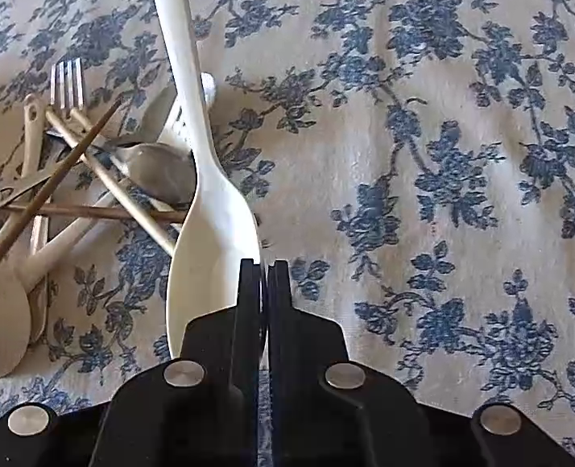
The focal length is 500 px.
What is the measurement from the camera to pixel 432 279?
20.5 centimetres

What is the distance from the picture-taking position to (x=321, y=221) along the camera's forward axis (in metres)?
0.226

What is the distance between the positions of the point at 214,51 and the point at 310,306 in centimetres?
17.3

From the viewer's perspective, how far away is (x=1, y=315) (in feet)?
0.672

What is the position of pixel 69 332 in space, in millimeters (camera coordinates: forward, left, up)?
(219, 102, -50)

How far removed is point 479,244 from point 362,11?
0.167 m

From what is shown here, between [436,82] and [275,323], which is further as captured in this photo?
[436,82]

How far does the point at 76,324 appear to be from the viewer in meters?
0.220

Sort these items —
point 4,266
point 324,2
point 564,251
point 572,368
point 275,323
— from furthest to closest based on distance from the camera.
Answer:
point 324,2
point 4,266
point 564,251
point 572,368
point 275,323

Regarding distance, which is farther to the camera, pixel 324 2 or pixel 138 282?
pixel 324 2

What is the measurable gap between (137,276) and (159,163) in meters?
0.060

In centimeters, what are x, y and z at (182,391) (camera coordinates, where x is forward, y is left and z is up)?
(7.9, 1.7, -2.7)

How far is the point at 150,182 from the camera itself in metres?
0.244

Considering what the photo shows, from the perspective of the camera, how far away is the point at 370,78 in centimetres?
25.8

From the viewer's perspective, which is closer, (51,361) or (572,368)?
(572,368)

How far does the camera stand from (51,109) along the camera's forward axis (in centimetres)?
28.7

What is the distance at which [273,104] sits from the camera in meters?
0.262

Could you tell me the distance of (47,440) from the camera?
6.6 centimetres

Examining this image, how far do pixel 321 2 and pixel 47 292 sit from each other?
0.241 meters

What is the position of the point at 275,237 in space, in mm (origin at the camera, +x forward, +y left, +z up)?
(226, 5, -2)

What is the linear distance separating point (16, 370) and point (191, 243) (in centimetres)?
13.9

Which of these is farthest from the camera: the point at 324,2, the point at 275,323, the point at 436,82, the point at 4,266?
the point at 324,2
